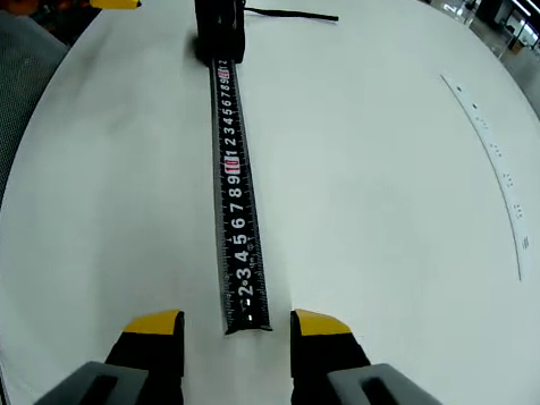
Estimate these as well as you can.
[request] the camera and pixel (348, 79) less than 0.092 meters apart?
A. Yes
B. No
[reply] B
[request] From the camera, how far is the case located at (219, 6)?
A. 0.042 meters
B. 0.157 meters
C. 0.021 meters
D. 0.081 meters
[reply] B
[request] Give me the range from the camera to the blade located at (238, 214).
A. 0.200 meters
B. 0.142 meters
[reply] B
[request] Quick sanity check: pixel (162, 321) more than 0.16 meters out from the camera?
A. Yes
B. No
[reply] B
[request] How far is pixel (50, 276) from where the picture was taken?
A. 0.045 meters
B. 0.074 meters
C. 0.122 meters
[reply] C
